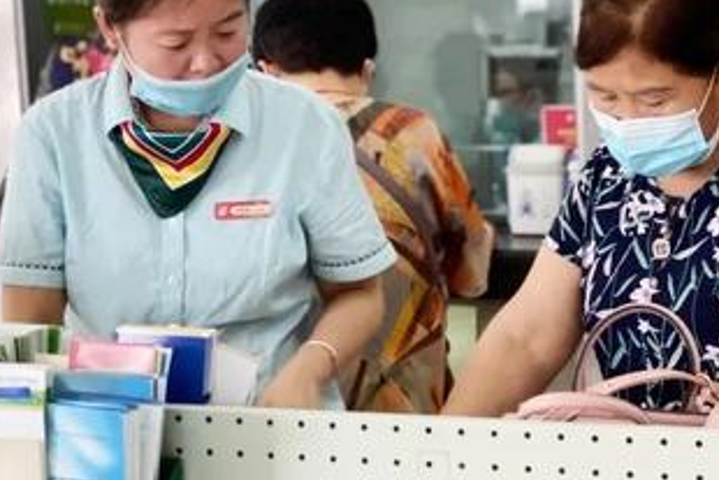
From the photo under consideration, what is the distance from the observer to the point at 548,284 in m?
2.68

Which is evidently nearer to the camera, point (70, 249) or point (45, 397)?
point (45, 397)

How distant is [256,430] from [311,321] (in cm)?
80

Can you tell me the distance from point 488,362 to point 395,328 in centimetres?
131

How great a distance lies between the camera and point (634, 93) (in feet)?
8.18

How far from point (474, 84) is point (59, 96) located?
342cm

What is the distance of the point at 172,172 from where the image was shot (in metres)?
2.85

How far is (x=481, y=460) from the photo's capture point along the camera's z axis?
214cm

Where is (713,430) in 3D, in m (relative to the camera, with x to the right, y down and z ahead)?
(0.35, 0.19, 2.06)

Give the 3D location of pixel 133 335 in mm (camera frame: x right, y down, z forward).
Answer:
(-253, 107, 2345)

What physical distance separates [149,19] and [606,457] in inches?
40.0

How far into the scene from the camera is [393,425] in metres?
2.18

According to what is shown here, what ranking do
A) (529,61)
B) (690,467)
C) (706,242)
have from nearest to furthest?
(690,467) → (706,242) → (529,61)

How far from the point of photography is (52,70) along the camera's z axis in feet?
17.0

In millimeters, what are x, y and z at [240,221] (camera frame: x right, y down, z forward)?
(-164, -25, 2865)

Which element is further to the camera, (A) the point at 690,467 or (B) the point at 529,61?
(B) the point at 529,61

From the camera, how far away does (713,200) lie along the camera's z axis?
2.52 metres

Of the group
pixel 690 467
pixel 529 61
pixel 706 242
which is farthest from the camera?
pixel 529 61

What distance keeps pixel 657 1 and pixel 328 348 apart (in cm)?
73

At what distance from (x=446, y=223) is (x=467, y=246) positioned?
0.27ft

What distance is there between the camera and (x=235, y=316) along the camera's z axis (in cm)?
289

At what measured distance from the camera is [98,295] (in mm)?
2911
